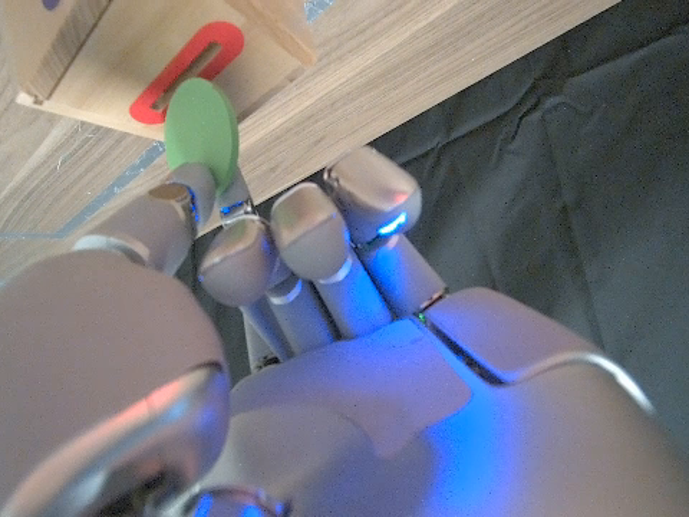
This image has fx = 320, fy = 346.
### State how much farther from the camera the spot at pixel (549, 250) is than the coin near (201, 124).
[A] 8.0 inches
[B] 12.0 inches
[C] 18.1 inches
[D] 5.3 inches
[B]

### How much distance separates the camera from the box near (99, 50)?
[A] 9.1 inches
[B] 2.4 inches
[C] 4.7 inches
[D] 1.2 inches
[C]

### How far is the coin near (201, 124) to the box near (99, 50)?
[A] 2.5 inches
[B] 1.2 inches
[C] 1.7 inches
[D] 3.5 inches
[C]

### From the spot at pixel (432, 46), how far is the spot at pixel (382, 303)?
[A] 6.1 inches
[B] 13.0 inches
[B]

### Identify whichever of the spot at pixel (362, 121) and the spot at pixel (382, 303) lies farther from the camera.
[A] the spot at pixel (362, 121)
[B] the spot at pixel (382, 303)
[A]

### What's the length of the vector from the spot at pixel (369, 53) to the spot at pixel (457, 71)?
[A] 5.7 inches
[B] 9.7 inches
[C] 3.3 inches
[A]

### How far away does the spot at pixel (369, 53) sit from the point where this was shot?
[A] 7.1 inches
[B] 12.3 inches
[B]

